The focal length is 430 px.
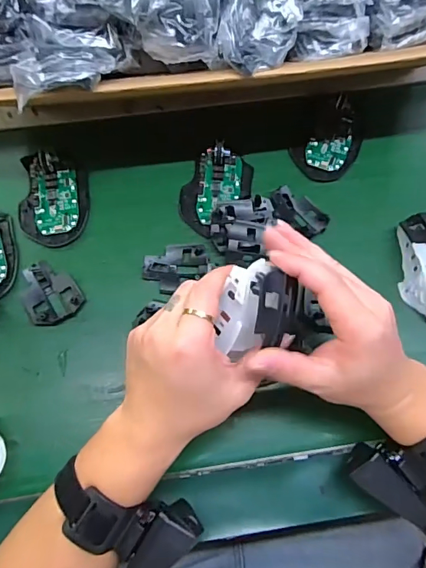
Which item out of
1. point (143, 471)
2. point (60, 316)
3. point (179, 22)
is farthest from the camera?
point (60, 316)

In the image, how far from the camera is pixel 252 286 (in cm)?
30.6

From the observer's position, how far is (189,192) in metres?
0.477

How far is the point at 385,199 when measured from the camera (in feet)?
1.559

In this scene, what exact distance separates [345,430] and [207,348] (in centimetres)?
18.9

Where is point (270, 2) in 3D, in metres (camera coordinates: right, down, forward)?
(0.048, -0.234, 0.362)

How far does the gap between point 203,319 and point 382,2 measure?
339 millimetres

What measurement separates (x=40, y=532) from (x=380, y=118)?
54.7 cm

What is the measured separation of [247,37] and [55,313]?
307mm

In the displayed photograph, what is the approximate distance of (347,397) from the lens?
0.318 meters

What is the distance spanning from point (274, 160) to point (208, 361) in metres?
0.287

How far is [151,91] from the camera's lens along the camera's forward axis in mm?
379

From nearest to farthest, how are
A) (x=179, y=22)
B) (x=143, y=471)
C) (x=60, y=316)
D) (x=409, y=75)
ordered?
(x=143, y=471)
(x=179, y=22)
(x=60, y=316)
(x=409, y=75)

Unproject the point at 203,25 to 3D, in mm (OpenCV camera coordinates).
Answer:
(-8, -220, 370)

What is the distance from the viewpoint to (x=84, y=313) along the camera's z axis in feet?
1.421

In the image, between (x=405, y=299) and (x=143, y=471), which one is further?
(x=405, y=299)

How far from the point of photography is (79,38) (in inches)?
14.93

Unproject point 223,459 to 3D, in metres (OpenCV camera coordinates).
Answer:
(0.010, 0.155, 0.386)

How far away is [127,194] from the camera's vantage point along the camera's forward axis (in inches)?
18.84

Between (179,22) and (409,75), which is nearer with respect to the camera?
(179,22)

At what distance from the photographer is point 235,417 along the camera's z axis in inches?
15.71

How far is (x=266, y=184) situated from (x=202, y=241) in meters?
0.098

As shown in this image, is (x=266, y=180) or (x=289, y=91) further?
(x=289, y=91)
